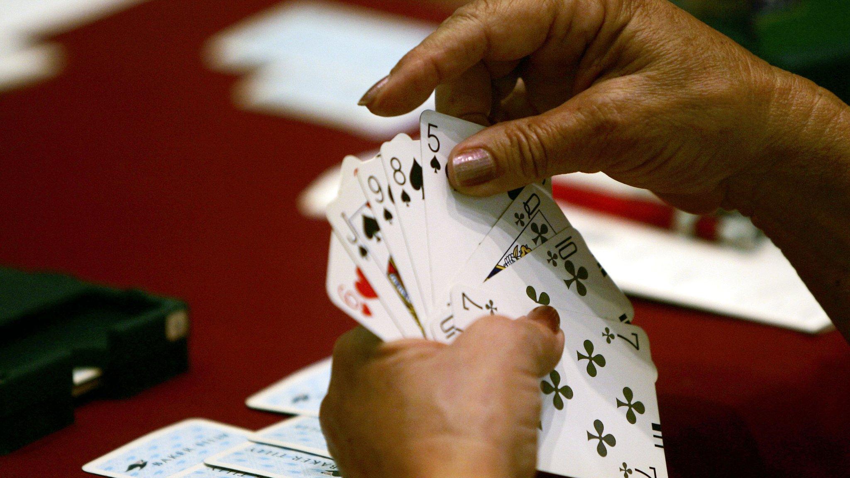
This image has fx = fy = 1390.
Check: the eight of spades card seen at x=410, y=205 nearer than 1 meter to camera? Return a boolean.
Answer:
true
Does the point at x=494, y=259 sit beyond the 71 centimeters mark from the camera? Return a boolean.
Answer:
false
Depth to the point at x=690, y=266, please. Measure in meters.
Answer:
approx. 0.791 meters
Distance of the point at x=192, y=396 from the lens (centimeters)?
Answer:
approx. 63.3 centimeters
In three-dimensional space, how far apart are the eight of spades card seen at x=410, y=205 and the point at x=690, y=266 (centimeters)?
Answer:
approx. 30.4 centimeters
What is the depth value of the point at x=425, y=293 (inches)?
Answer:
approx. 20.4 inches
